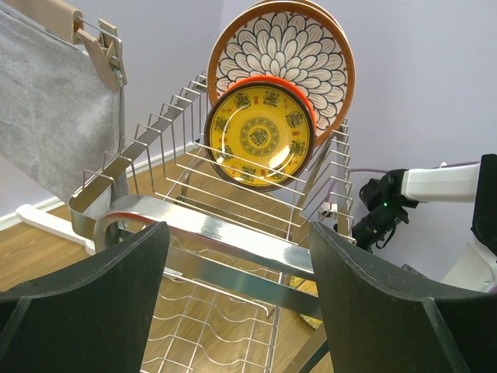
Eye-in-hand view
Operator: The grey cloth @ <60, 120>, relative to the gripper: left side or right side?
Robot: left
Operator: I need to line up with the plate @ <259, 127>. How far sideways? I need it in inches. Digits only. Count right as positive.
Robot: 0.8
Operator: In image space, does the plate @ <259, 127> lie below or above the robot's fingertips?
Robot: above
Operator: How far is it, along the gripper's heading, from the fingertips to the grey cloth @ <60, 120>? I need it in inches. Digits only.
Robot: 7.9
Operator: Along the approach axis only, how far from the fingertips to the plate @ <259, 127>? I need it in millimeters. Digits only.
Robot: 259
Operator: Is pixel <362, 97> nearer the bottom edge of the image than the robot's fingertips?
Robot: no
